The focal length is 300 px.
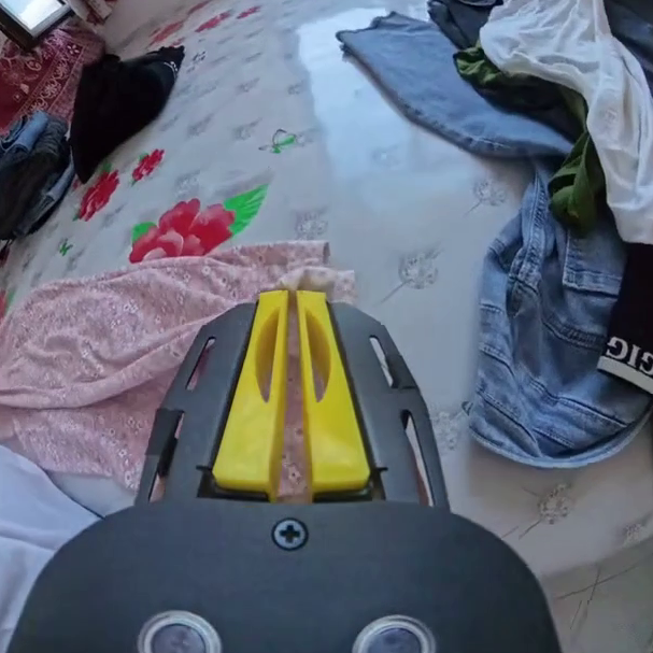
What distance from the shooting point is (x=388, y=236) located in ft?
1.084

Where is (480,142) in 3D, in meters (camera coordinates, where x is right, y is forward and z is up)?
(0.201, 0.312, 0.220)

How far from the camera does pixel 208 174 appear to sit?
17.63 inches

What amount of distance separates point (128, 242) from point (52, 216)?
544 millimetres

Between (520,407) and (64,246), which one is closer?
(520,407)

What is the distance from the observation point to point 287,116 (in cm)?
43.2

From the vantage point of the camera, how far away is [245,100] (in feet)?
1.584

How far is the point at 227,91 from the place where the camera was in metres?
0.516

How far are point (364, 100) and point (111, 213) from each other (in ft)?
1.851

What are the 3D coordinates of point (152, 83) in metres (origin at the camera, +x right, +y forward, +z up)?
(-0.415, 0.513, 0.606)

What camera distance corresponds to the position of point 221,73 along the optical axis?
21.88 inches

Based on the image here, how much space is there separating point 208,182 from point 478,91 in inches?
18.09

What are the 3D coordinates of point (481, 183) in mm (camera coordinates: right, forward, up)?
(191, 316, 165)

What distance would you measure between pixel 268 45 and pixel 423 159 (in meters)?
0.578

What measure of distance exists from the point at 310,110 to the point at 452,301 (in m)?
0.383

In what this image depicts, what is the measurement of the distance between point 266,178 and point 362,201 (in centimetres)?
15.7

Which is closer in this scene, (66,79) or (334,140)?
(334,140)

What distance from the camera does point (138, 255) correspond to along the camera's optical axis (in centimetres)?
45.0

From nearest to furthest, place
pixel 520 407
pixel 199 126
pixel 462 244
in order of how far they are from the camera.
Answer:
pixel 520 407
pixel 462 244
pixel 199 126

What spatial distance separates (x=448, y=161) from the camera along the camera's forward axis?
0.334 metres

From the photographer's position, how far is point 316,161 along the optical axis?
0.387m

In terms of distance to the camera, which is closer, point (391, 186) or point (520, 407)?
point (520, 407)

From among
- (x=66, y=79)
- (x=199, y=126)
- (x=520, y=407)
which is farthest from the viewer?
(x=66, y=79)
